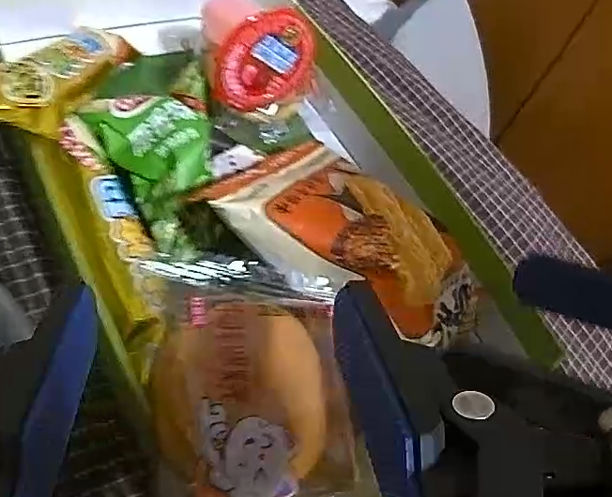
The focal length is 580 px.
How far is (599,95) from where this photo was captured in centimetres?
82.3

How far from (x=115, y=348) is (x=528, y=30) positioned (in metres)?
0.907

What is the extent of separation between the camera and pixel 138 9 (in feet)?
0.825

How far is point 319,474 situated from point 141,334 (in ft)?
0.205

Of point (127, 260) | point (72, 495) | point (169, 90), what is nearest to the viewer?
point (72, 495)

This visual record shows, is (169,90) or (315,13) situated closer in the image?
(169,90)

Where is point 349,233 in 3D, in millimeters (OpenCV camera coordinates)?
(13, -5, 177)

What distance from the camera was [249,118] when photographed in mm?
220

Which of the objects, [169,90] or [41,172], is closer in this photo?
[41,172]

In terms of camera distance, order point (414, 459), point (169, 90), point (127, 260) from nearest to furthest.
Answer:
point (414, 459), point (127, 260), point (169, 90)

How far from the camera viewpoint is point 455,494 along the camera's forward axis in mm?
72

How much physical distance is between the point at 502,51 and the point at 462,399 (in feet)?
3.107

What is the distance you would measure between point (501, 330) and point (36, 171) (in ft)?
0.612

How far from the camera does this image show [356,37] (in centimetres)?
33.0

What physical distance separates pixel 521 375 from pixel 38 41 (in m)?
0.232

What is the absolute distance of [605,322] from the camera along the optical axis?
6.43 inches

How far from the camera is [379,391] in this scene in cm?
9.1

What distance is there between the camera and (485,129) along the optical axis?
2.737 ft

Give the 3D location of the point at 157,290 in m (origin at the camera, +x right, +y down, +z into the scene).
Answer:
(-0.043, 0.013, 0.166)

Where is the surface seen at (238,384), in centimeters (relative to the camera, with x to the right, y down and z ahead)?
(-1.5, 3.4, 13.8)

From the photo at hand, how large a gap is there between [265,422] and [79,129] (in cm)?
12.2

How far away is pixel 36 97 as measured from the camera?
0.141 meters
